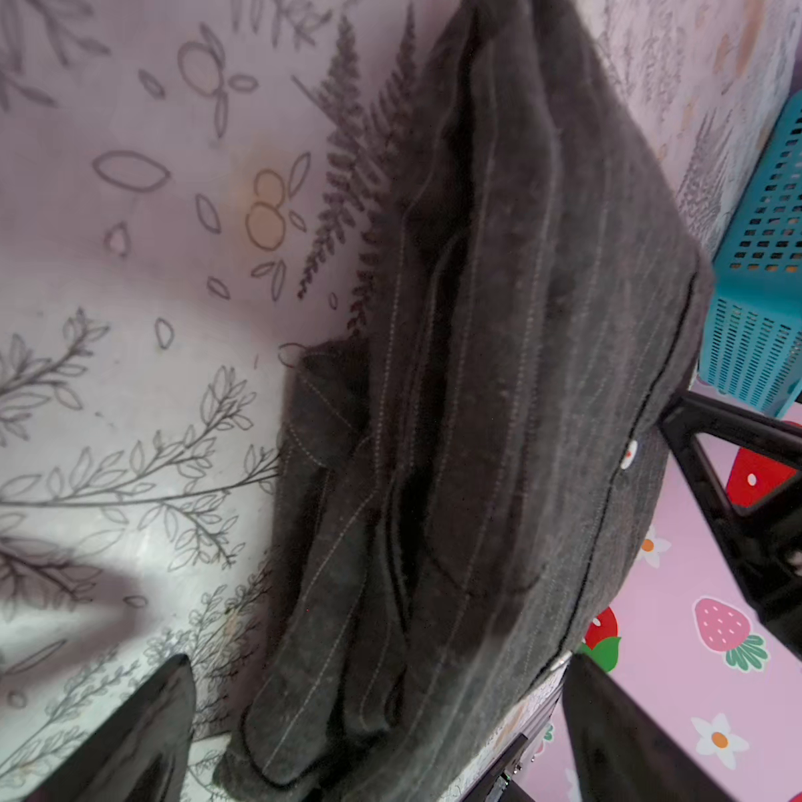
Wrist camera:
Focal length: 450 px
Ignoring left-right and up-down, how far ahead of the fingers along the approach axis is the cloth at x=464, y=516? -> 0.4in
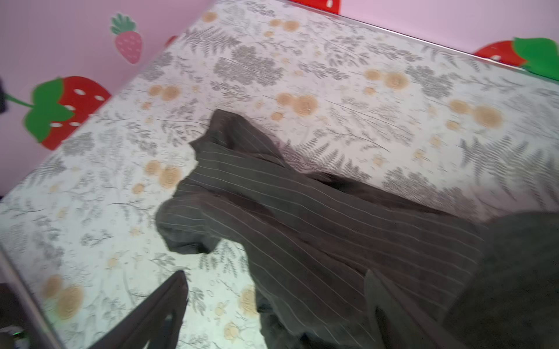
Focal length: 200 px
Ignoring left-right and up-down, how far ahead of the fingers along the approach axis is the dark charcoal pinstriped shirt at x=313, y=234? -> 4.7in
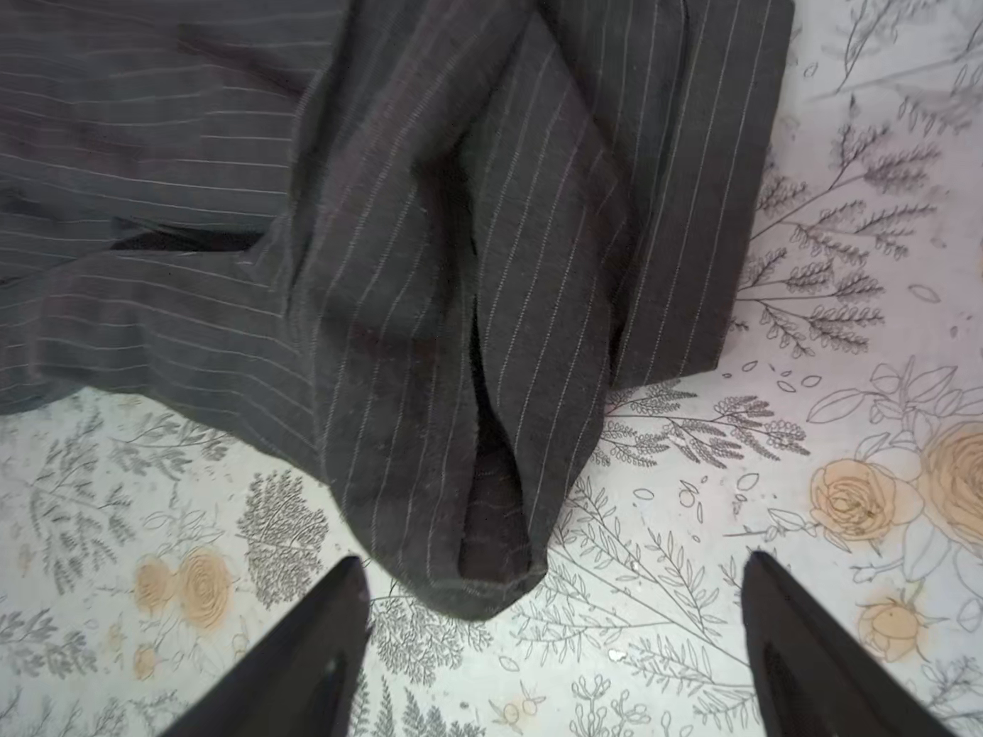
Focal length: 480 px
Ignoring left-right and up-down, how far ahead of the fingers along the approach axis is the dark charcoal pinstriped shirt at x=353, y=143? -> 5.4in
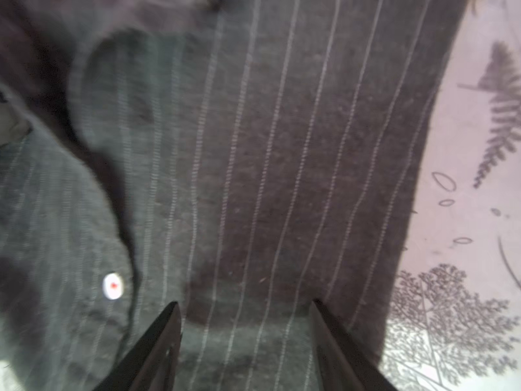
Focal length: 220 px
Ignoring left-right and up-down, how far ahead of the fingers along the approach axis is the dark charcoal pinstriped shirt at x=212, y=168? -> 1.2in
